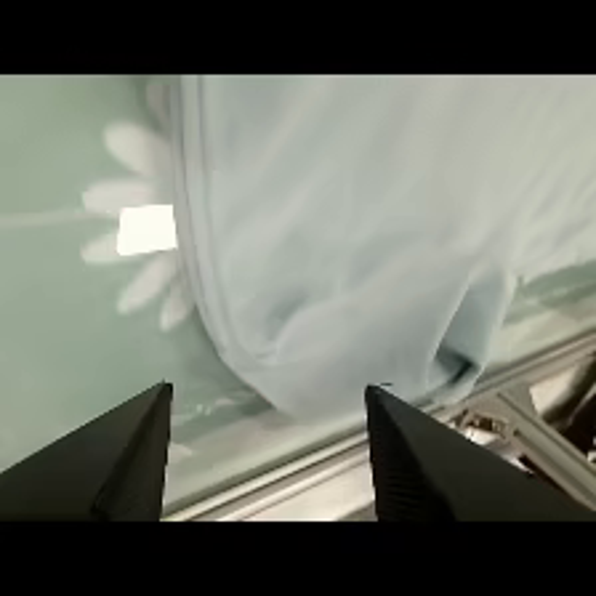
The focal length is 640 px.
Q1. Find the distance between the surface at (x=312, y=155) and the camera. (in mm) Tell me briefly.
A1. Roughly 255mm from the viewpoint.

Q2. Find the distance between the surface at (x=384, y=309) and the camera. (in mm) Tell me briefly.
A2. Roughly 349mm from the viewpoint.

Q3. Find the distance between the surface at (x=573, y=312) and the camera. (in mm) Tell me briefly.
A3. Roughly 520mm from the viewpoint.

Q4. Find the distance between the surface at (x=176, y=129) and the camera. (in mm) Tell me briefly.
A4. Roughly 210mm from the viewpoint.

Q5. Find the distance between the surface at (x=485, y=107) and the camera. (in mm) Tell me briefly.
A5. Roughly 303mm from the viewpoint.

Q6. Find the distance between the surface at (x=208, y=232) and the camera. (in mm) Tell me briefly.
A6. Roughly 244mm from the viewpoint.

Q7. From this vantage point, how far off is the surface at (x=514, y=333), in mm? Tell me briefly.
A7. 473mm, roughly.

